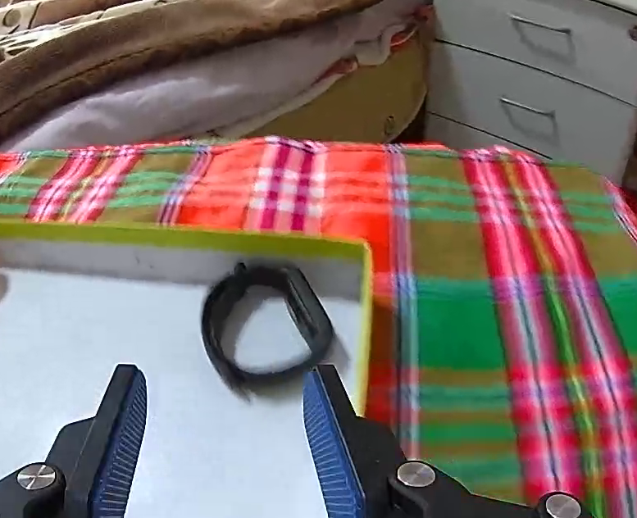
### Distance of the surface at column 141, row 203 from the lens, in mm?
296 millimetres

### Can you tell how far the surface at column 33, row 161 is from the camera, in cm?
35.3 centimetres

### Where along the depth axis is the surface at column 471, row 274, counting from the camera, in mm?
261 millimetres

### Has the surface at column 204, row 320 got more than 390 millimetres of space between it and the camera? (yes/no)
no

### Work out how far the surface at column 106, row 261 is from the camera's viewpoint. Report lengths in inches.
10.0 inches

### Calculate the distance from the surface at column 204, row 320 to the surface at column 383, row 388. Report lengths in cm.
8.4 centimetres

